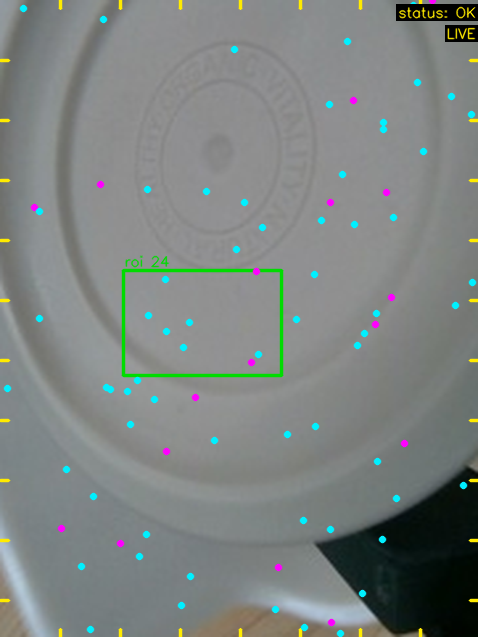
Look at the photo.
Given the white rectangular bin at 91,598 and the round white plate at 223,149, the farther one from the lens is the white rectangular bin.
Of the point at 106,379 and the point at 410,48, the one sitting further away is the point at 106,379.
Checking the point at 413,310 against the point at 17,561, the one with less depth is the point at 413,310.
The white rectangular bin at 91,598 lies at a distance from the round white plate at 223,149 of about 75mm.
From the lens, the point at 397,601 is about 69mm away.
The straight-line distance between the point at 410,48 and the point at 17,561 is 97mm.
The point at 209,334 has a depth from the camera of 82mm.
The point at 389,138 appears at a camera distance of 64mm.
